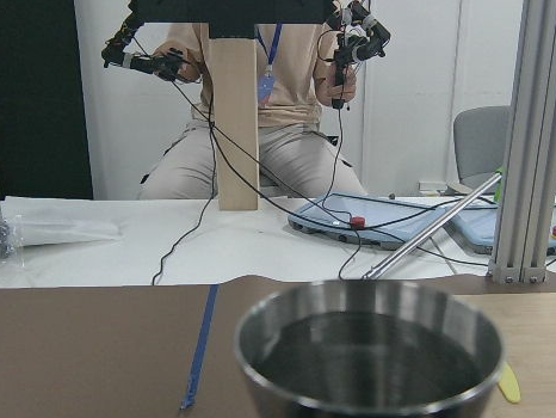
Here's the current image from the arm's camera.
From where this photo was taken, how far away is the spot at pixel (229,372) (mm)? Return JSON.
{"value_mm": 548}

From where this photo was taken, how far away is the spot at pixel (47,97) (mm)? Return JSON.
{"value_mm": 2367}

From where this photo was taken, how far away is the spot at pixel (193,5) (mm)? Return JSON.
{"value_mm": 1186}

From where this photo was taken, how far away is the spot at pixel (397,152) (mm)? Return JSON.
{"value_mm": 2670}

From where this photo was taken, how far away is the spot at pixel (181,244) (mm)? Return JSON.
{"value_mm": 1133}

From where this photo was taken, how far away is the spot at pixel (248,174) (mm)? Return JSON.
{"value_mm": 1295}

